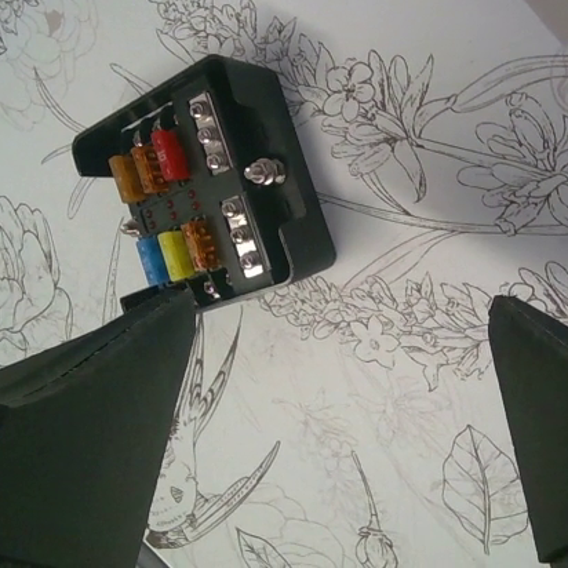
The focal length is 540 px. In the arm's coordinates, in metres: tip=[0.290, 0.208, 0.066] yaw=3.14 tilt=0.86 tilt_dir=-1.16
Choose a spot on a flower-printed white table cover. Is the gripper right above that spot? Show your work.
Flower-printed white table cover: pixel (532, 91)
Spot straight below the gripper: (402, 271)
Error right in the picture: about 0.045 m
Error up in the picture: about 0.063 m
Picture right, in the arm's axes = (cos(yaw), sin(yaw)) = (cos(3.14), sin(3.14)) = (-1.000, 0.002)
Picture up, in the arm's axes = (-sin(yaw), cos(yaw)) = (-0.002, -1.000)
Move = error right * picture right + error up * picture up = 0.045 * (-1.000, 0.002) + 0.063 * (-0.002, -1.000) = (-0.045, -0.063) m
Goal = tip + move = (0.290, 0.208) + (-0.045, -0.063) = (0.245, 0.145) m
Distance to move = sqrt((-0.045)^2 + (-0.063)^2) = 0.077 m
Lined up (within 0.02 m)? 0.077 >= 0.02, so no
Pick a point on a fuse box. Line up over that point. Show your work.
Fuse box: pixel (201, 155)
Spot straight below the gripper: (402, 271)
Error right in the picture: about -0.072 m
Error up in the picture: about 0.045 m
Picture right, in the arm's axes = (cos(yaw), sin(yaw)) = (cos(3.14), sin(3.14)) = (-1.000, 0.002)
Picture up, in the arm's axes = (-sin(yaw), cos(yaw)) = (-0.002, -1.000)
Move = error right * picture right + error up * picture up = -0.072 * (-1.000, 0.002) + 0.045 * (-0.002, -1.000) = (0.072, -0.045) m
Goal = tip + move = (0.290, 0.208) + (0.072, -0.045) = (0.362, 0.163) m
Distance to move = sqrt(0.072^2 + (-0.045)^2) = 0.085 m
Lined up already (within 0.02 m)? 0.085 >= 0.02, so no
